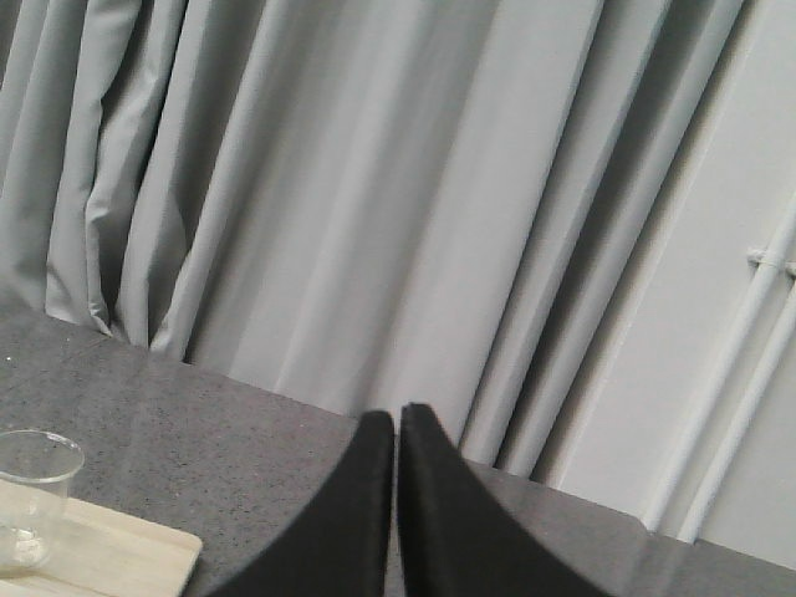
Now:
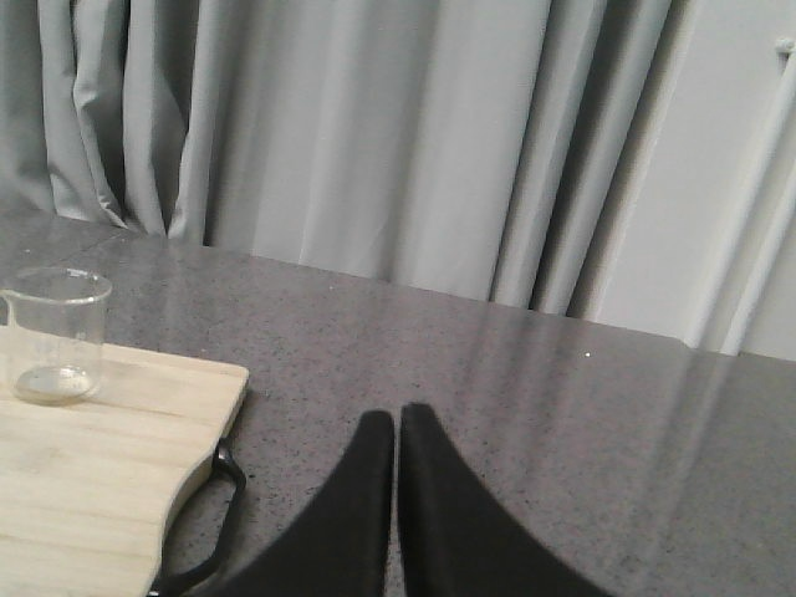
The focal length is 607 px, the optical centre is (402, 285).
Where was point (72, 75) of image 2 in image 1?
[88, 191]
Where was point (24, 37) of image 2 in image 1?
[48, 149]
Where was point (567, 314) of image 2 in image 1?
[532, 476]
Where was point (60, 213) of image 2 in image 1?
[48, 312]
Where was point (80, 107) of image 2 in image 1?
[89, 221]
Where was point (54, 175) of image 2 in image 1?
[50, 275]
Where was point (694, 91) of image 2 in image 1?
[668, 284]
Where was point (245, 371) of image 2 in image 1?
[198, 542]
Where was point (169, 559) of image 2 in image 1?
out of view
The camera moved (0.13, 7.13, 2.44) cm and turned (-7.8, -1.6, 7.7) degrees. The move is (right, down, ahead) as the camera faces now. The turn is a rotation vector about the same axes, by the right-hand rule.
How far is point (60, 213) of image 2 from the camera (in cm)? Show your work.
Match in image 1: (48, 312)
Lens distortion: small
Corrected for the turn = (48, 312) rotated by (7.8, 1.6, -7.7) degrees = (72, 275)
Disparity in y = 275 - 213 = 62 px
Pixels from centre = 275 - 285 = -10 px
Depth = (focal length * move down - pixels from centre * move ahead) / disparity = (607 * 7.13 - (-10) * 2.44) / 62 = (4327.91 - (-24.4)) / 62 = 4352.31 / 62 = 70.2 cm
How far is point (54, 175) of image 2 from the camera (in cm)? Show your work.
Match in image 1: (50, 275)
Lens distortion: small
Corrected for the turn = (50, 275) rotated by (7.8, 1.6, -7.7) degrees = (66, 239)
Disparity in y = 239 - 175 = 64 px
Pixels from centre = 239 - 285 = -46 px
Depth = (focal length * move down - pixels from centre * move ahead) / disparity = (607 * 7.13 - (-46) * 2.44) / 64 = (4327.91 - (-112.24)) / 64 = 4440.15 / 64 = 69.4 cm
